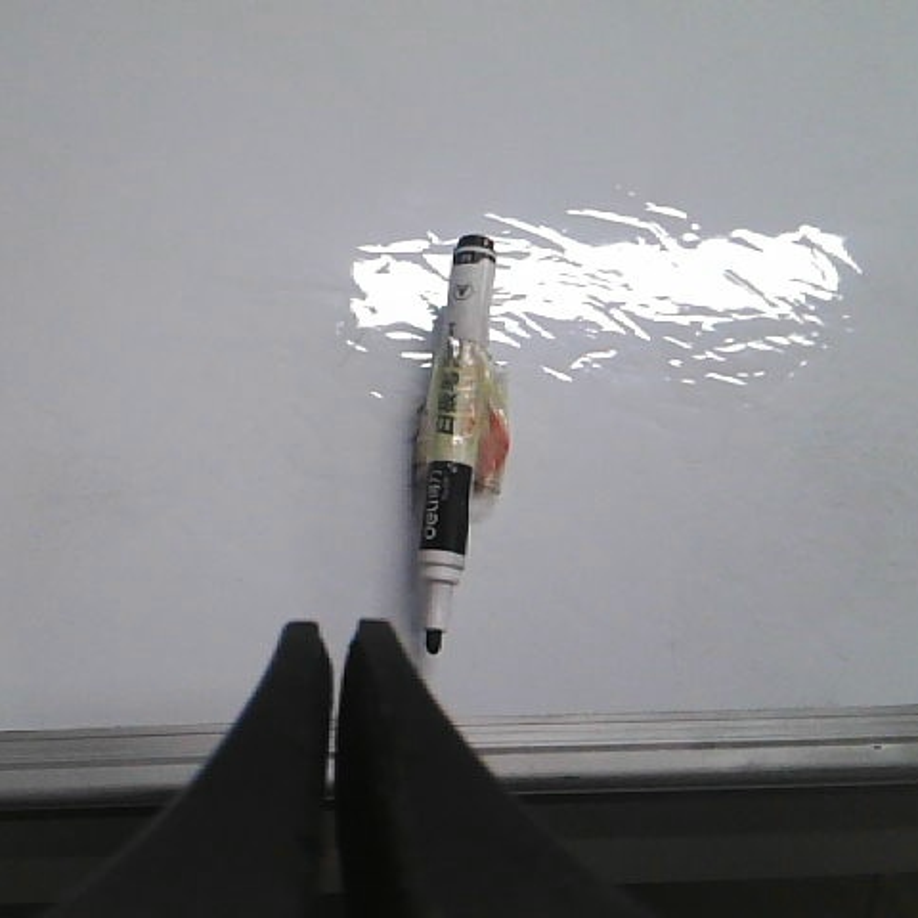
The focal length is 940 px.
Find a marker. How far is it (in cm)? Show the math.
Pixel: (450, 450)
Endpoints: (436, 651), (471, 236)
Span in the image = sqrt((471 - 436)^2 + (651 - 236)^2) = 416 px
True span ≈ 13.7 cm
Distance from the camera = focal length * true span / span in the image = 940 * 13.7 / 416 = 31.0 cm
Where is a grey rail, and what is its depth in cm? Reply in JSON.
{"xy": [679, 756], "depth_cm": 28.9}
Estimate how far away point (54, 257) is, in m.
0.340
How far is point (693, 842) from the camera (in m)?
0.300
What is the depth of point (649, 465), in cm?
32.4
